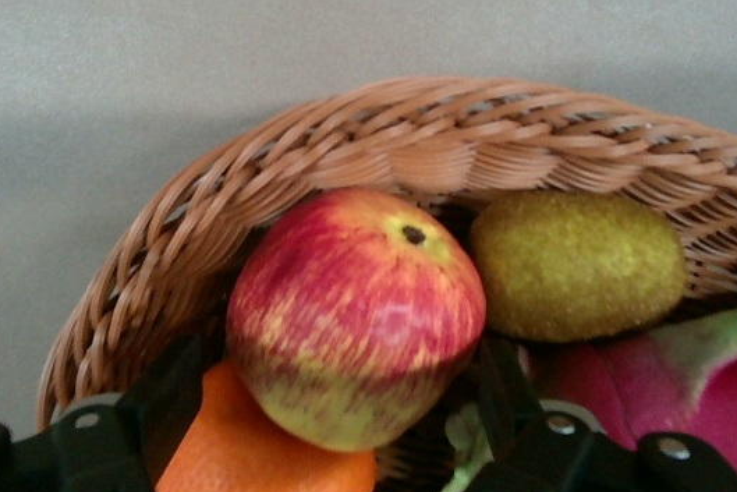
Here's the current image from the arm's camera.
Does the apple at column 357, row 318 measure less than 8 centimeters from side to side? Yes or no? Yes
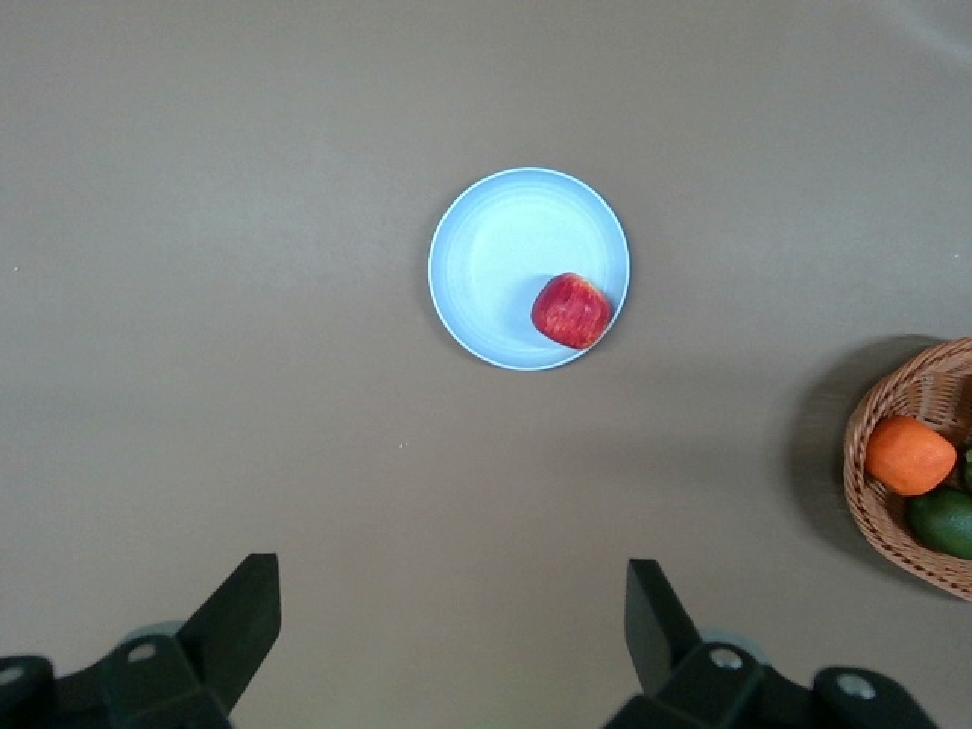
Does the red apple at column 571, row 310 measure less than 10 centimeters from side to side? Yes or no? Yes
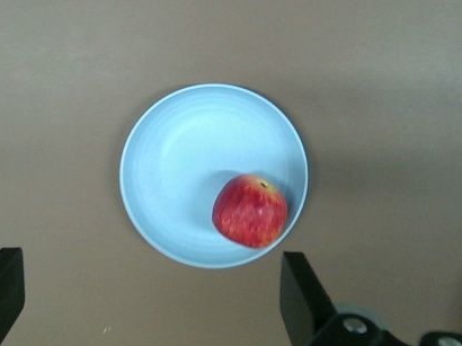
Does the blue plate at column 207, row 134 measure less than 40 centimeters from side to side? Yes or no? Yes
